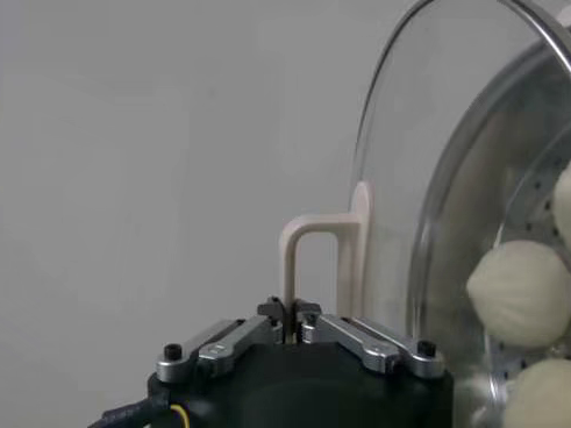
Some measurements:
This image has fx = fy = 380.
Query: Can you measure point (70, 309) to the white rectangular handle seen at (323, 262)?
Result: Approximately 36cm.
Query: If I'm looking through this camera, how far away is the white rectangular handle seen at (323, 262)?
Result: Approximately 54cm.
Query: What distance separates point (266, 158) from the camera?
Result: Approximately 52cm.
